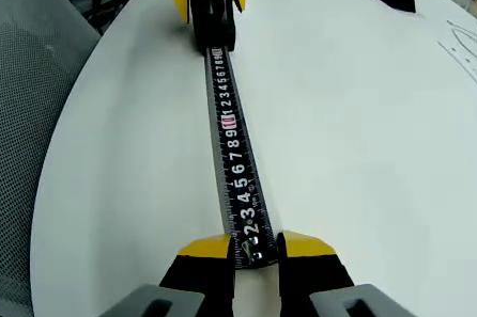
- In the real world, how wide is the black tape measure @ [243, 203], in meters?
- 0.025 meters.
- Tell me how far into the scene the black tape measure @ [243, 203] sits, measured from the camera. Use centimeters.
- 12.9 centimeters.
